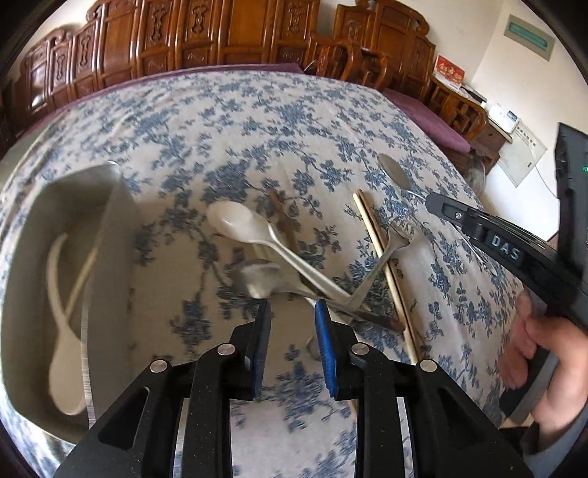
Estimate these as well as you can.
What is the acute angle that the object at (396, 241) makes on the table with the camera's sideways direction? 45°
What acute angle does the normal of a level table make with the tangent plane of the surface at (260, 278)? 74°
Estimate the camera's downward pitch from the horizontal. 55°
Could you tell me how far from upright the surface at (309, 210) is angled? 90°
